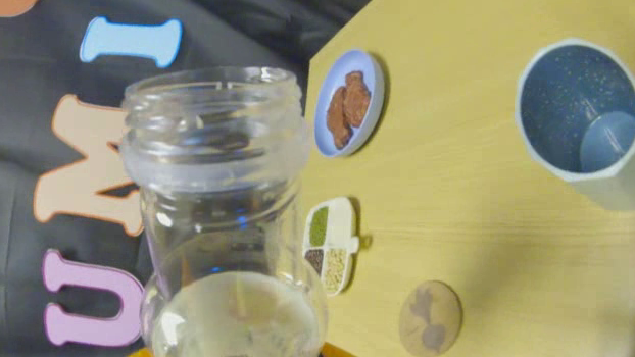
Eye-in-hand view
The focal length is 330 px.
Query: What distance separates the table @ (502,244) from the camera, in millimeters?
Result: 244mm or so.
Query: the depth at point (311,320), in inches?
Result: 3.7in, roughly.
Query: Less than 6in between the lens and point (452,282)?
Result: No.
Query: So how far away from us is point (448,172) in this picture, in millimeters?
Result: About 332mm from the camera.
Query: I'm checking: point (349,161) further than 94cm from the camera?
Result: No.
